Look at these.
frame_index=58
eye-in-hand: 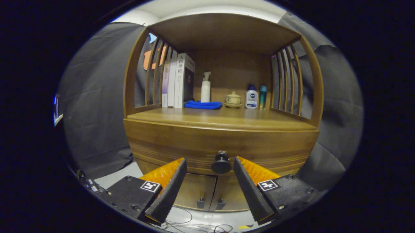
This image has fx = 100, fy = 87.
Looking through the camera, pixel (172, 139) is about twenty-one centimetres away.
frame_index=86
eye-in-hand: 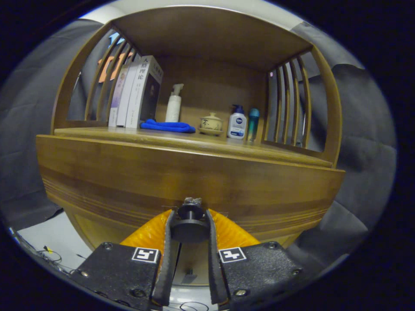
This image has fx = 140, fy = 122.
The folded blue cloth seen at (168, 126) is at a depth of thirty-six centimetres.
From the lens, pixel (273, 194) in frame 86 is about seventeen centimetres away.
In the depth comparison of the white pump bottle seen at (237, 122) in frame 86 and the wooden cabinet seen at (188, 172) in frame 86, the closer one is the wooden cabinet.
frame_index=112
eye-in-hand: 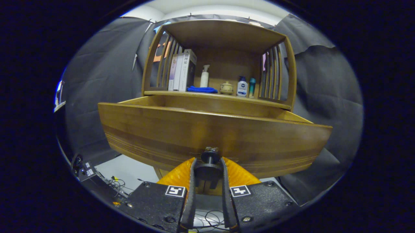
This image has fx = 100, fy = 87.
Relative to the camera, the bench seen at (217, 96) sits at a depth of thirty centimetres.
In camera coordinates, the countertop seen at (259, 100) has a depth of thirty centimetres.
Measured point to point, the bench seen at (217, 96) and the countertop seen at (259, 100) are fourteen centimetres apart.
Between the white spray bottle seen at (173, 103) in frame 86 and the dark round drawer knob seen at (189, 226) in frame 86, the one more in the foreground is the dark round drawer knob.
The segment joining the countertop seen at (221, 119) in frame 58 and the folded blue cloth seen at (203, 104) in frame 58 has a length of nineteen centimetres.
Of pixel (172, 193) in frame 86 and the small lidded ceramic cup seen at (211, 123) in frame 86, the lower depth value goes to pixel (172, 193) in frame 86.
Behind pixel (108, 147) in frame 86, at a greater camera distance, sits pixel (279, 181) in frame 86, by three centimetres.
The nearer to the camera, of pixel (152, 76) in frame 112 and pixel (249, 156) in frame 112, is pixel (249, 156) in frame 112.
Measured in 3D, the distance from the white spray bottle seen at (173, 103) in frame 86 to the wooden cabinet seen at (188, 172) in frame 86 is thirty-six centimetres.
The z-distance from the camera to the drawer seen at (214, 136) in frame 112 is fifteen centimetres.
